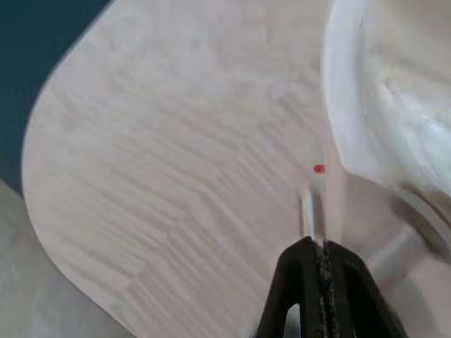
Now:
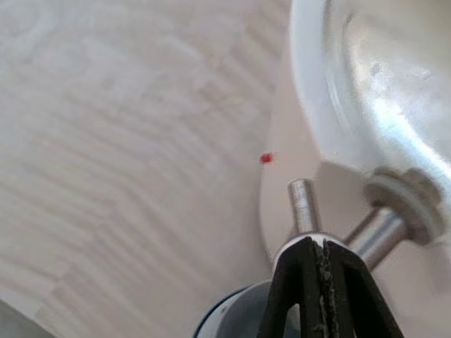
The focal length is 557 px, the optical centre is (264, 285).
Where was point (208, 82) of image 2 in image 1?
[287, 92]
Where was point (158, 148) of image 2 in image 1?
[234, 155]
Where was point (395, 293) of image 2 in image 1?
[432, 310]
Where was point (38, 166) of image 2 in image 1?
[124, 170]
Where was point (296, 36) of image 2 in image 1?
[326, 47]
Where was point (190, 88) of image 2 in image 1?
[269, 97]
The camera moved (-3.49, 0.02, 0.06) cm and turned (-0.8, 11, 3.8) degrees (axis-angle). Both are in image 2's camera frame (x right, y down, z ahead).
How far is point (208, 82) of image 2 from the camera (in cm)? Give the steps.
Same point in image 1: (287, 92)
Lens distortion: small
Corrected for the turn = (287, 92) rotated by (0.8, -11, -3.8) degrees = (166, 83)
Disparity in x = 166 - 208 = -42 px
Pixels from centre = 166 - 264 = -98 px
Depth = (focal length * move right - pixels from centre * move ahead) / disparity = (557 * (-3.49) - (-98) * 0.06) / (-42) = (-1943.93 - (-5.88)) / (-42) = -1938.05 / (-42) = 46.1 cm
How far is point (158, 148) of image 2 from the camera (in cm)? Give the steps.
Same point in image 1: (234, 155)
Lens distortion: small
Corrected for the turn = (234, 155) rotated by (0.8, -11, -3.8) degrees = (115, 149)
Disparity in x = 115 - 158 = -43 px
Pixels from centre = 115 - 264 = -149 px
Depth = (focal length * move right - pixels from centre * move ahead) / disparity = (557 * (-3.49) - (-149) * 0.06) / (-43) = (-1943.93 - (-8.94)) / (-43) = -1934.99 / (-43) = 45.0 cm
